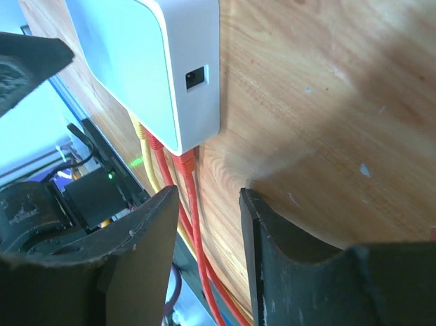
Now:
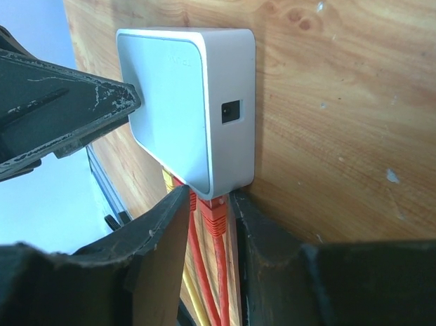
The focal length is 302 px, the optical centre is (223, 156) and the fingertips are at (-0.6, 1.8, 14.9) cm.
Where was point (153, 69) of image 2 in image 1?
[106, 18]
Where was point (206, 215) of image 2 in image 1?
[175, 159]
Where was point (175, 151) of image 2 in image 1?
[139, 104]
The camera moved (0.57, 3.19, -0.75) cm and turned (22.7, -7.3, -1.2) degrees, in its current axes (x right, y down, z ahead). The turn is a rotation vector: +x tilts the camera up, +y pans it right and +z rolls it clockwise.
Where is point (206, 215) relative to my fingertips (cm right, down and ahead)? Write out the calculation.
Match in image 1: (175, 159)
Lens distortion: small
Without the rotation = (175, 159) rotated by (-22.7, 7.3, 1.2) degrees = (211, 284)
Shift in y = 284 - 215 = 69 px
Pixels from centre = 284 - 156 = 128 px
Depth = (focal length × move down - pixels from centre × move ahead) / shift = (302 × 3.19 - 128 × (-0.75)) / 69 = (963.38 - (-96)) / 69 = 1059.38 / 69 = 15.4 cm
Right of the camera = (x - centre x) × depth / focal length = (206 - 223) × 15.4 / 302 = -0.9 cm
Down from the camera = (y - centre y) × depth / focal length = (215 - 156) × 15.4 / 302 = 3.0 cm
Offset = (right, down, depth) - fingertips = (-0.9, 3.0, 15.4) - (-0.6, 1.8, 14.9) = (-0.3, 1.2, 0.5) cm
Would closing now pinch that exact spot? maybe
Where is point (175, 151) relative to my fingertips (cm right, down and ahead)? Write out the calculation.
Match in image 1: (139, 104)
Lens distortion: small
Without the rotation = (139, 104) rotated by (-22.7, 7.3, 1.2) degrees = (179, 224)
Shift in y = 224 - 151 = 73 px
Pixels from centre = 224 - 156 = 68 px
Depth = (focal length × move down - pixels from centre × move ahead) / shift = (302 × 3.19 - 68 × (-0.75)) / 73 = (963.38 - (-51)) / 73 = 1014.38 / 73 = 13.9 cm
Right of the camera = (x - centre x) × depth / focal length = (175 - 223) × 13.9 / 302 = -2.2 cm
Down from the camera = (y - centre y) × depth / focal length = (151 - 156) × 13.9 / 302 = -0.2 cm
Offset = (right, down, depth) - fingertips = (-2.2, -0.2, 13.9) - (-0.6, 1.8, 14.9) = (-1.6, -2.0, -1.0) cm
Would closing now pinch that exact spot? no
